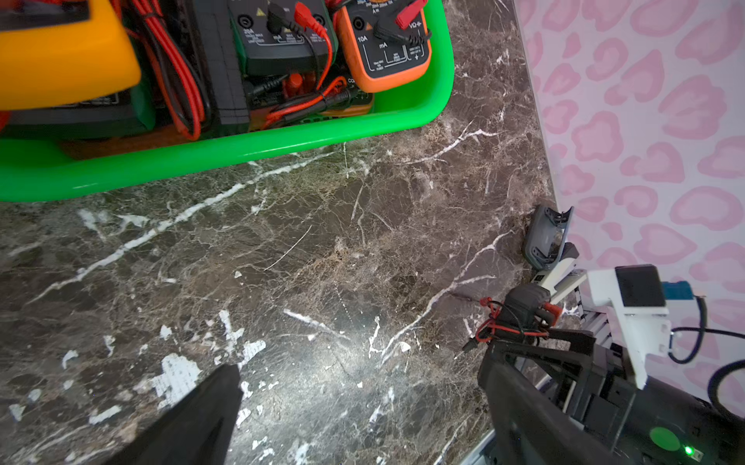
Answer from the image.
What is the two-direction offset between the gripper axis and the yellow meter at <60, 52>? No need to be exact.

Move the gripper 12 cm left and 10 cm up.

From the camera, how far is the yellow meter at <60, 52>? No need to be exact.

10 cm.

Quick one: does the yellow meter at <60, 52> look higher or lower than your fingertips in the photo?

In the photo, the yellow meter at <60, 52> appears higher than the fingertips.

